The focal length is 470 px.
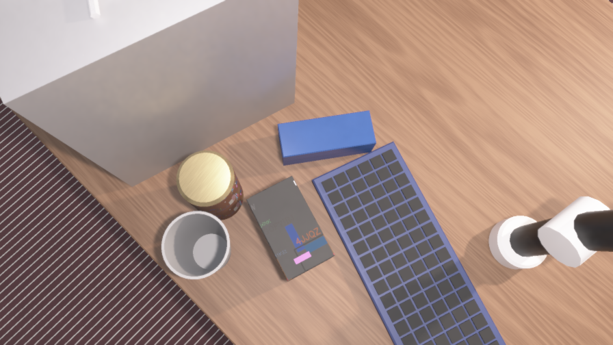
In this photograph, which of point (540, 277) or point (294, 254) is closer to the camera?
point (294, 254)

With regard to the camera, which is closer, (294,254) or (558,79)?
(294,254)

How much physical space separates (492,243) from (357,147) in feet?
0.736

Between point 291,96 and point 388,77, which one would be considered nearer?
point 291,96

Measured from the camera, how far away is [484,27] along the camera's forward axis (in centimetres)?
72.9

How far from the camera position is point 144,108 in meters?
0.471

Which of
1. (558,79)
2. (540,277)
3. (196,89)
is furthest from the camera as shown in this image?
(558,79)

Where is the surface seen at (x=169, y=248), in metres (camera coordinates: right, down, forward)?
(-0.158, 0.088, 0.538)

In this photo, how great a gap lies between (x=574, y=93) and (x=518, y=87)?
86 millimetres

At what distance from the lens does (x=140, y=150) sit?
557mm

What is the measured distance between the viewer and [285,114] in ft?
2.237

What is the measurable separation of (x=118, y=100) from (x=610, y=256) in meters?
0.662

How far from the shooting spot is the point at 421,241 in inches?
24.85

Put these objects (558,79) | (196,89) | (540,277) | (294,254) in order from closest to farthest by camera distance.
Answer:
(196,89), (294,254), (540,277), (558,79)

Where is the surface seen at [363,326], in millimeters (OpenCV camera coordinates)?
(75, 203, 616)

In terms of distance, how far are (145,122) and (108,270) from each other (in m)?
0.966

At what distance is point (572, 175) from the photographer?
677mm

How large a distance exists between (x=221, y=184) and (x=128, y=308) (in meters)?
0.938

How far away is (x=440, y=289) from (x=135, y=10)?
0.486 metres

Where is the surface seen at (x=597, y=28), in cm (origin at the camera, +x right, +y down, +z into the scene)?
(45.9, -22.7, 73.6)

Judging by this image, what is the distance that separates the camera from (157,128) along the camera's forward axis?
52.7 centimetres

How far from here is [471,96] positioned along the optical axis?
0.700m

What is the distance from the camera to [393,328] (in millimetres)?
603
